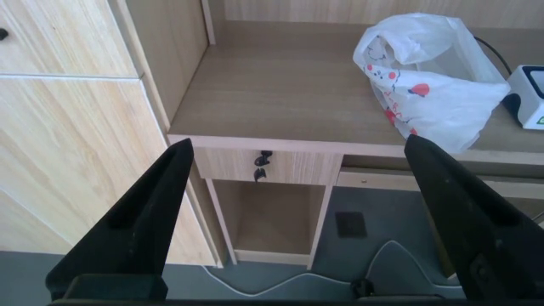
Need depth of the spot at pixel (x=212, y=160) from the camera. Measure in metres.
about 0.559 metres
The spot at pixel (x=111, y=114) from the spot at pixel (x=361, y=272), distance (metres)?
about 0.897 metres
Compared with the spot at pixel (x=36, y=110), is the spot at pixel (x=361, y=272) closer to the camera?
no
